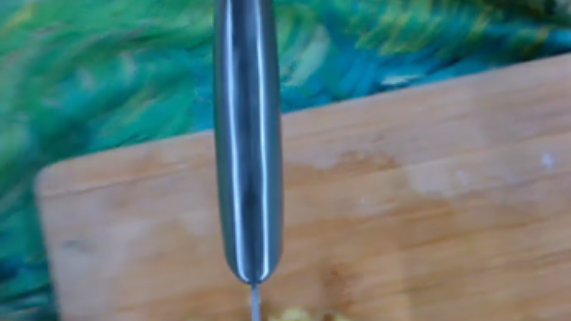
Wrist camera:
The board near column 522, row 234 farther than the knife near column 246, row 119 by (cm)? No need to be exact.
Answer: 20 cm
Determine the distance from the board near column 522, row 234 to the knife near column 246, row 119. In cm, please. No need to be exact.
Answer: 24 cm
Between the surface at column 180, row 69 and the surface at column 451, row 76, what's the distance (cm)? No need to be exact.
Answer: 14 cm
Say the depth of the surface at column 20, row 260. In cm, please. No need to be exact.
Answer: 37 cm
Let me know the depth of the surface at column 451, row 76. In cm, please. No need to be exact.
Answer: 38 cm
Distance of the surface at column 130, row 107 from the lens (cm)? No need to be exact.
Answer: 38 cm
